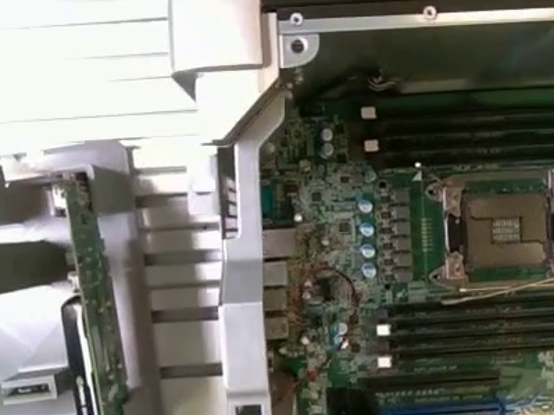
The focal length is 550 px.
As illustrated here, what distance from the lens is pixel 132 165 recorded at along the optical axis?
383 millimetres

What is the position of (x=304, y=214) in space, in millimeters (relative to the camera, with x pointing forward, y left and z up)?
(359, -19, -5)

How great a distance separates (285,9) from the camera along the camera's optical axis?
212mm

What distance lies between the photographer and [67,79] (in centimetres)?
38.8

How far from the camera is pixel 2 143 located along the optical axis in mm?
387

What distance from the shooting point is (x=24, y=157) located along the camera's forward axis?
38.4 cm

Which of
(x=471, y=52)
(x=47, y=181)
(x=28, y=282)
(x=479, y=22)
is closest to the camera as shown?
(x=479, y=22)

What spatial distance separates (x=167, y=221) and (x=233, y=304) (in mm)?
185

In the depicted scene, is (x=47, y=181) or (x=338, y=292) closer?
(x=338, y=292)

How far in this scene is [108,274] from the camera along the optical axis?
1.114ft

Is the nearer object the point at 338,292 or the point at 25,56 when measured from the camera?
the point at 338,292

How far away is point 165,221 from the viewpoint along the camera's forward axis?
14.95 inches

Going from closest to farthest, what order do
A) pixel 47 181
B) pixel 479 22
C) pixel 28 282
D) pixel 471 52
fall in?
pixel 479 22 → pixel 471 52 → pixel 28 282 → pixel 47 181

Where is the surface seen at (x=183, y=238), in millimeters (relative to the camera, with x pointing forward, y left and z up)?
(378, 63, -22)

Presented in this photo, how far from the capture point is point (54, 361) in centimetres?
36.9

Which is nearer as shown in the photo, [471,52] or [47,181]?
[471,52]

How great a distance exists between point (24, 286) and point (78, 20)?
18.4cm

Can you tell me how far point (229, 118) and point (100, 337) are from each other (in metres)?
0.166

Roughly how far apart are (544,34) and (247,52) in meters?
0.129

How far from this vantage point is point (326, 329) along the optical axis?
354mm

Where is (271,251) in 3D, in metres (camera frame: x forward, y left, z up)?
(0.331, 0.003, -0.027)

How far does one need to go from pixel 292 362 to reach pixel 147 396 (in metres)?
0.101

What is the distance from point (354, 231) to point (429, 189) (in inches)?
2.21
